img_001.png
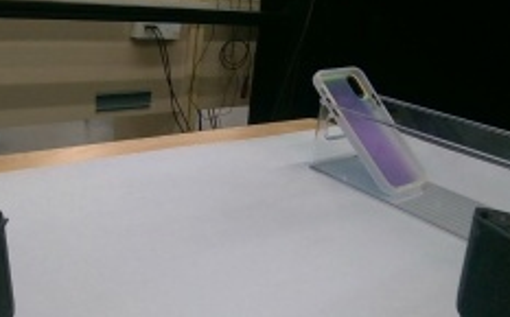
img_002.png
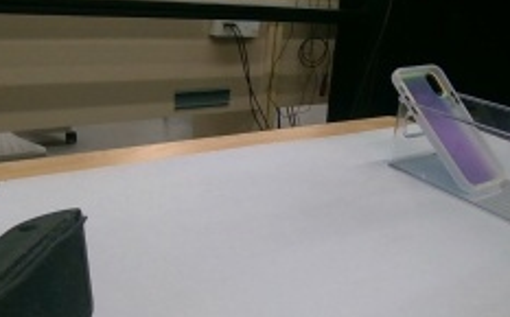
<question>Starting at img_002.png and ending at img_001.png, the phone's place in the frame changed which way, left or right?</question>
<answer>left</answer>
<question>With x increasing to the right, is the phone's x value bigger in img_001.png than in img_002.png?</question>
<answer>no</answer>
